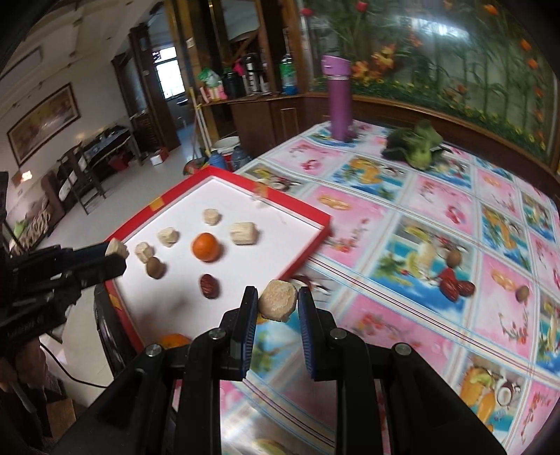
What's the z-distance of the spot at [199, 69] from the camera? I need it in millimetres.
about 1401mm
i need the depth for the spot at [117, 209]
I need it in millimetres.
about 1962mm
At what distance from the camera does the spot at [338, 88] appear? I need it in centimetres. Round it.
about 38cm
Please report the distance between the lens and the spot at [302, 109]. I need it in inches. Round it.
about 50in
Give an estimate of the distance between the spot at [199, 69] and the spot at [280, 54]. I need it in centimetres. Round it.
about 81cm
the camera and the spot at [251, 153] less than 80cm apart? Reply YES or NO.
NO
